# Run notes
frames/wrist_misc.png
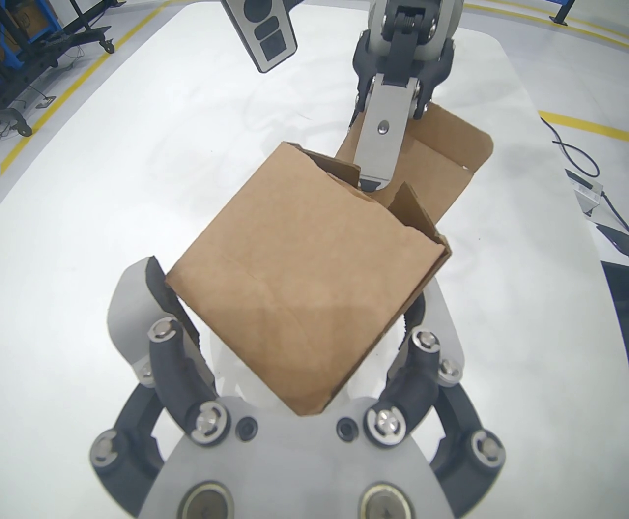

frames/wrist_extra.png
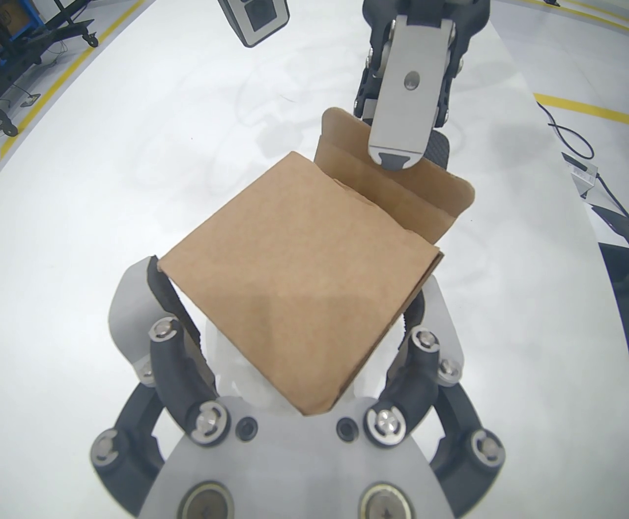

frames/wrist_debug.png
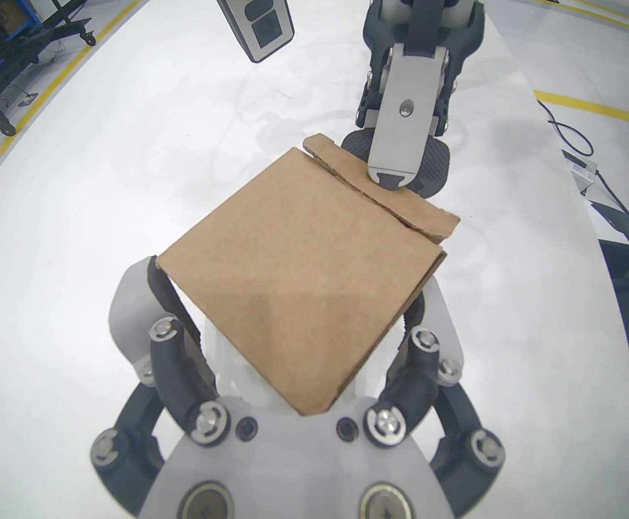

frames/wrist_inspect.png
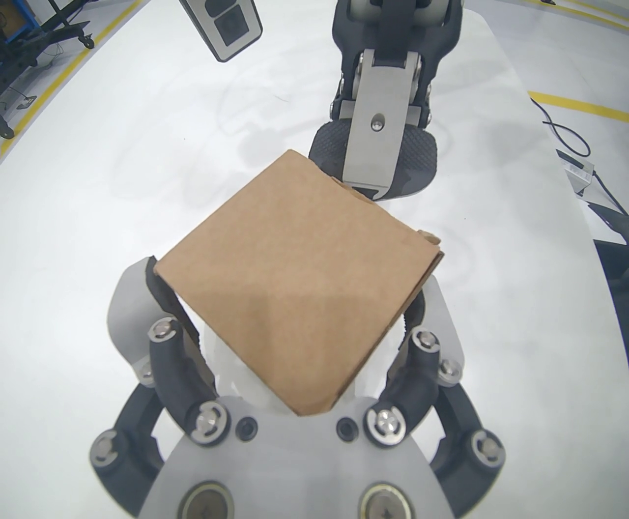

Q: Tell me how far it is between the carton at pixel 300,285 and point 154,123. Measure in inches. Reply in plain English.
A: Between the carton at pixel 300,285 and point 154,123, the distance is 10.6 inches.
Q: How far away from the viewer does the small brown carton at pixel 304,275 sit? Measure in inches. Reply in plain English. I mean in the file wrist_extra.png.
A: The distance from the camera to the small brown carton at pixel 304,275 is 3.5 inches.
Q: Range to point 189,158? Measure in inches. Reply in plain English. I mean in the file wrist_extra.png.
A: Point 189,158 lies at roughly 8.6 inches from the camera.
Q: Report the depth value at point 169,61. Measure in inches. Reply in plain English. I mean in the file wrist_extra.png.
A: The photo places point 169,61 at a depth of 11.4 inches.
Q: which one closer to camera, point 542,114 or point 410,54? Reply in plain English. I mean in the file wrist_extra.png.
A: Of point 542,114 and point 410,54, the lower depth value goes to point 410,54.
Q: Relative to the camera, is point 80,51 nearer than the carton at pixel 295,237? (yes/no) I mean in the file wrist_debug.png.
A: No.
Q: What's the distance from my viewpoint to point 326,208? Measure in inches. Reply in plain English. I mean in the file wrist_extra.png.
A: Point 326,208 sits 4.0 inches from the camera.
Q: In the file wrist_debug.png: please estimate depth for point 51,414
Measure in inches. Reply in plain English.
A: The distance from the camera to point 51,414 is 5.3 inches.
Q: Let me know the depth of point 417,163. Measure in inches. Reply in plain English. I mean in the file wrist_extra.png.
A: Seen from the camera, point 417,163 lies at a depth of 3.6 inches.
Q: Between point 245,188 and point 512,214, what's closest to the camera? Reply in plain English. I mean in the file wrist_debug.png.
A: Comparing point 245,188 with point 512,214, the nearer to the camera is point 245,188.
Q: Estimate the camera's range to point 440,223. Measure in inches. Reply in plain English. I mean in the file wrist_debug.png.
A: The depth at point 440,223 is 3.9 inches.
